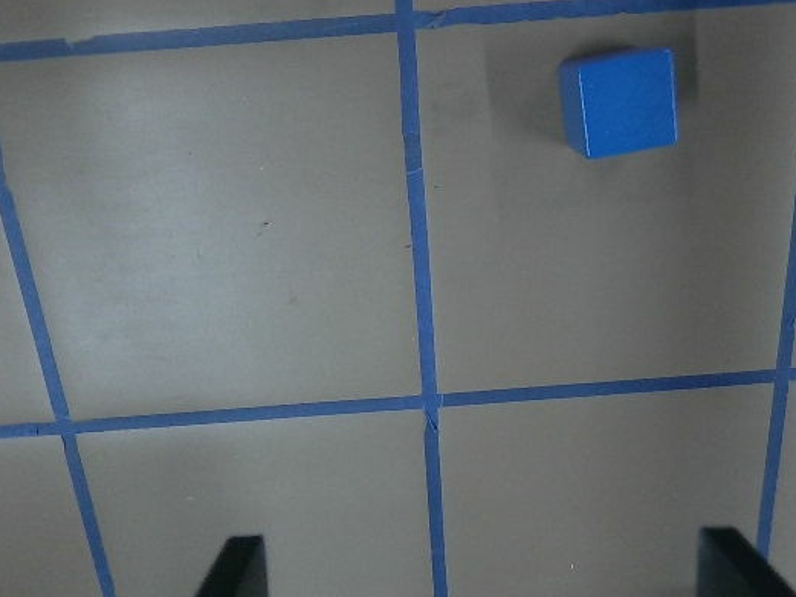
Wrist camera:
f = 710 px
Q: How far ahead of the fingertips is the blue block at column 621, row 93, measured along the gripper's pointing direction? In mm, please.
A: Approx. 219 millimeters
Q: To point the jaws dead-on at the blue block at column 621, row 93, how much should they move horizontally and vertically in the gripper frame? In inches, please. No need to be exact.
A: Right by 3 inches, up by 5 inches
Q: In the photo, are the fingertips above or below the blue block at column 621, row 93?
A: Below
